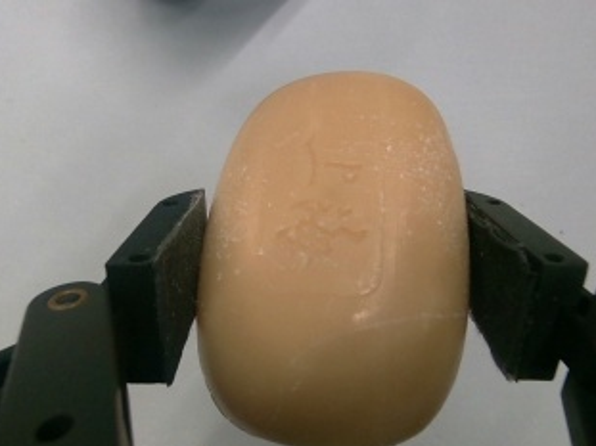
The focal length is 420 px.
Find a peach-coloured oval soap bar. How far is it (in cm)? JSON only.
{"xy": [332, 278], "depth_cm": 7.7}
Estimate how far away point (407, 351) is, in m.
0.075
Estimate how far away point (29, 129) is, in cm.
19.4
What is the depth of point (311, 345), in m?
0.074
